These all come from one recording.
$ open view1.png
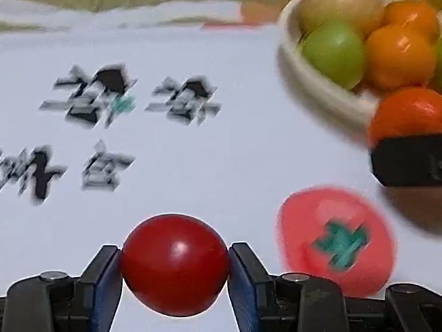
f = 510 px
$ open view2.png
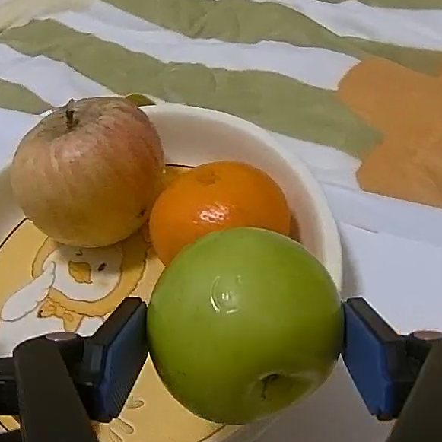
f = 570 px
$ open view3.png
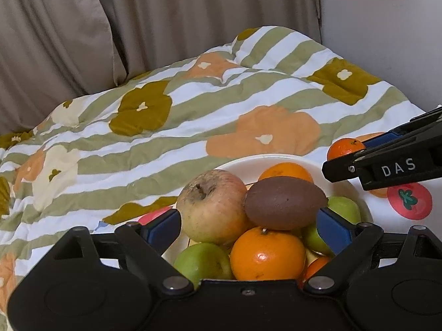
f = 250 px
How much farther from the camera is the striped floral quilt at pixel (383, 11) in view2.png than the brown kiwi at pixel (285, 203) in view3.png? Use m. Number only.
0.480
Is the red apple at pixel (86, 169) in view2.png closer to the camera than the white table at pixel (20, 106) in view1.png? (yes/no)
yes
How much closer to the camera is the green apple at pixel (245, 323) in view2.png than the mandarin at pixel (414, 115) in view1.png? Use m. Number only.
0.053
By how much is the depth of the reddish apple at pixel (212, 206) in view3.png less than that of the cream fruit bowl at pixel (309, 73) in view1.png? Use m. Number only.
0.152
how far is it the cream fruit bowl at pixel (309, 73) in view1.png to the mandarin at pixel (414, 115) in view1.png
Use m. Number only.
0.189
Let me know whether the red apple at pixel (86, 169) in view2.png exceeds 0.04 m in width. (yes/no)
yes
